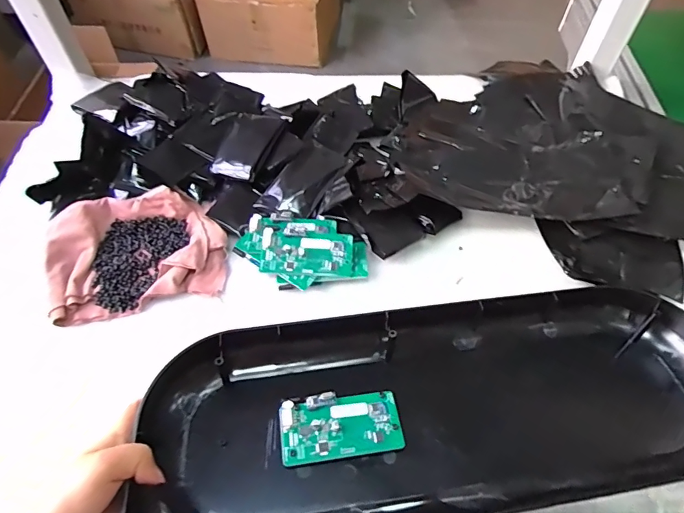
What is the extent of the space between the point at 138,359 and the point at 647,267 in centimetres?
52.9

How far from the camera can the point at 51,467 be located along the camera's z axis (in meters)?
0.408

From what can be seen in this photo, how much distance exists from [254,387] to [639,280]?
1.327 ft

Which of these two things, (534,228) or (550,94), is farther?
(550,94)

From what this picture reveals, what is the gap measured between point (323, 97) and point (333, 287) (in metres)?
0.291

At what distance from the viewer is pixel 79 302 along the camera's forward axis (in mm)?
452

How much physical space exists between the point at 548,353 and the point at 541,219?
0.675 feet

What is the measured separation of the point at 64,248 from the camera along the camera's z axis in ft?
1.541

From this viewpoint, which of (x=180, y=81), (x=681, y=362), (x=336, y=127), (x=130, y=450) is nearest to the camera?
(x=130, y=450)

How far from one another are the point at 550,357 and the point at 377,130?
378mm

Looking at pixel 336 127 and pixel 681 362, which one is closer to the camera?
pixel 681 362

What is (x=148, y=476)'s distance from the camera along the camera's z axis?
1.007 ft

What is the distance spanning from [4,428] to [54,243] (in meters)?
0.177

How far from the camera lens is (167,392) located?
35.9 cm

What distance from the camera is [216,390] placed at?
385 millimetres

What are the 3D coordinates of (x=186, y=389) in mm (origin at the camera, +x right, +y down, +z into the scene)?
(-126, 108, 372)

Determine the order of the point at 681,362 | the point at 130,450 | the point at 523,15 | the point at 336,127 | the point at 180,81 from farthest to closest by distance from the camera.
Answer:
the point at 523,15 → the point at 180,81 → the point at 336,127 → the point at 681,362 → the point at 130,450

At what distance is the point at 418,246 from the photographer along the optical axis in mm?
495

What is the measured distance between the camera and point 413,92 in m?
0.603

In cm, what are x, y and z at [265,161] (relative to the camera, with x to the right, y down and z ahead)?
(-8.6, -10.8, 51.8)

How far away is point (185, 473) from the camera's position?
0.341 meters

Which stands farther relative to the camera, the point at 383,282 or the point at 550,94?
the point at 550,94

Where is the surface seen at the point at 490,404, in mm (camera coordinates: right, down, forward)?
(202, 202, 623)
